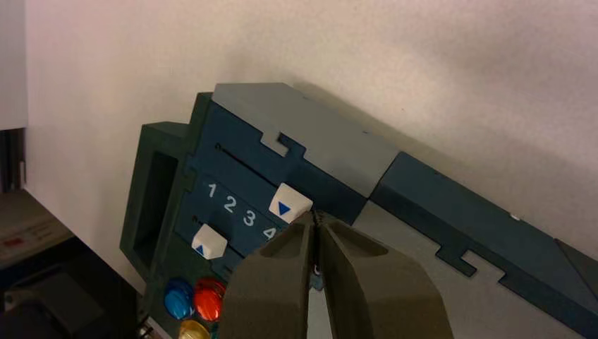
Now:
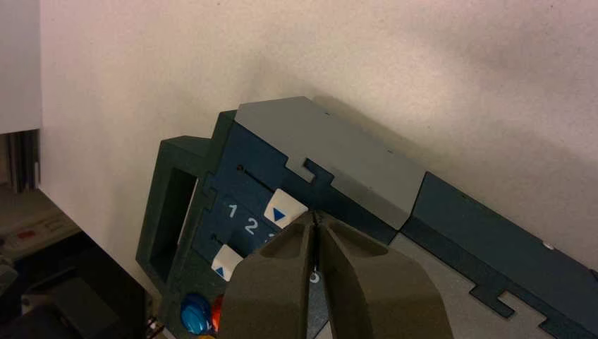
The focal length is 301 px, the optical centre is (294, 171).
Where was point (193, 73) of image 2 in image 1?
[177, 65]
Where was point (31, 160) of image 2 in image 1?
[16, 160]
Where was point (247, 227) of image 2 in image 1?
[226, 206]
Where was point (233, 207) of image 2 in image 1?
[213, 186]
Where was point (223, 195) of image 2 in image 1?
[202, 176]
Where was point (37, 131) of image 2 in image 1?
[23, 130]
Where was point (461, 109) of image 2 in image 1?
[432, 90]
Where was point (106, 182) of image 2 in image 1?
[92, 179]
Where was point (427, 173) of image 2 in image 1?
[402, 152]
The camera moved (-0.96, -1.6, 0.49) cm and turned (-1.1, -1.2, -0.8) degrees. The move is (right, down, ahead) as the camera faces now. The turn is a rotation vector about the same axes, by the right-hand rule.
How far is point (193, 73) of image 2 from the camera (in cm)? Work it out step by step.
In image 1: (177, 65)
Lens distortion: small
Corrected for the turn = (177, 65) rotated by (1.1, 1.2, 0.8) degrees = (185, 58)
Parallax in y = 58 - 73 = -15 px
Pixels from centre = 58 - 171 = -113 px
Depth = (focal length × move down - pixels from centre × move ahead) / parallax = (301 × (-1.6) - (-113) × 0.49) / (-15) = (-481.6 - (-55.37)) / (-15) = -426.23 / (-15) = 28.4 cm
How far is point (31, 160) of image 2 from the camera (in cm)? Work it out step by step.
In image 1: (16, 160)
Lens distortion: small
Corrected for the turn = (16, 160) rotated by (1.1, 1.2, 0.8) degrees = (27, 151)
Parallax in y = 151 - 160 = -9 px, too small to triangulate
Depth by eye ≈ 46.3 cm
